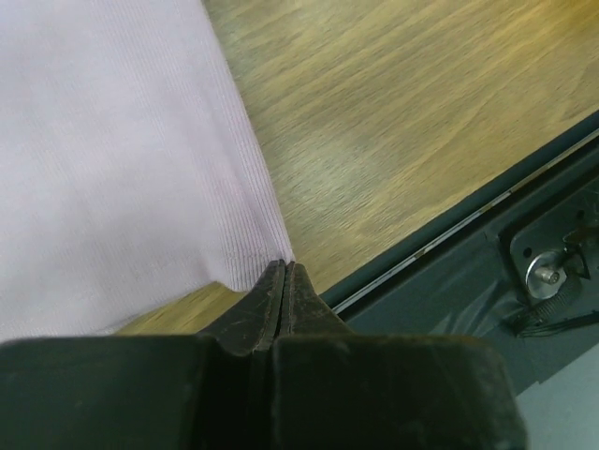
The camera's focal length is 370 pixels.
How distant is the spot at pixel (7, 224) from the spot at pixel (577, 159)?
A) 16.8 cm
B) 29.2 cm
B
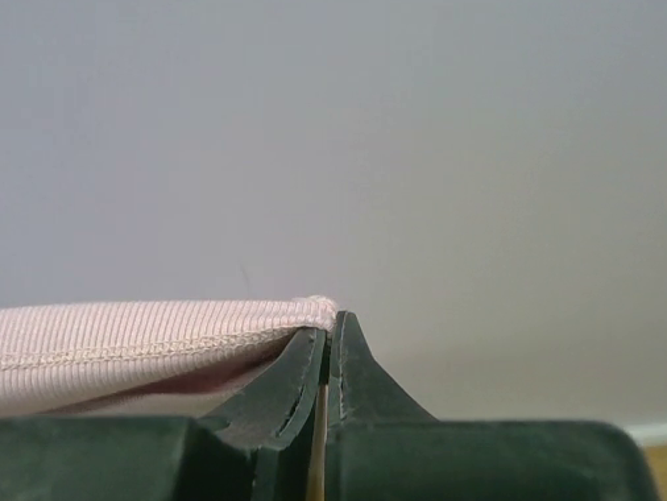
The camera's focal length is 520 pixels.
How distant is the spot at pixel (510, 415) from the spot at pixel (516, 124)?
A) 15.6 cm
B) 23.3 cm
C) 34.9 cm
C
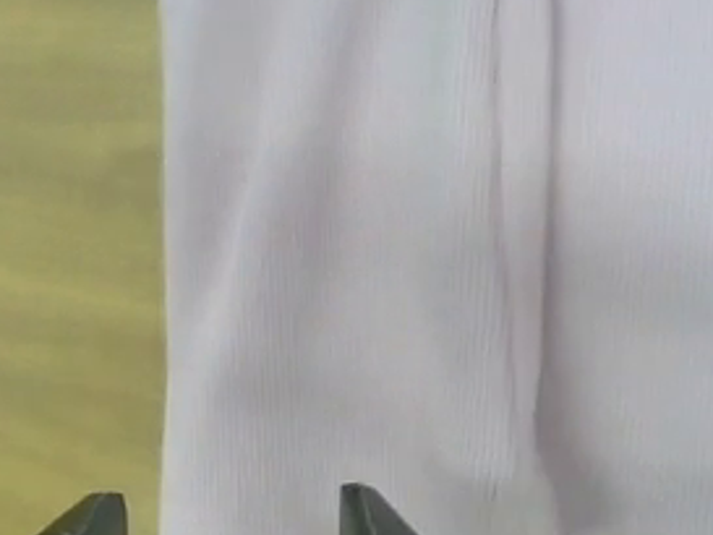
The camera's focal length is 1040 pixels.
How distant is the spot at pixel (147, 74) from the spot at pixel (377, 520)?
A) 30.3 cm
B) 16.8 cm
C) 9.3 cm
B
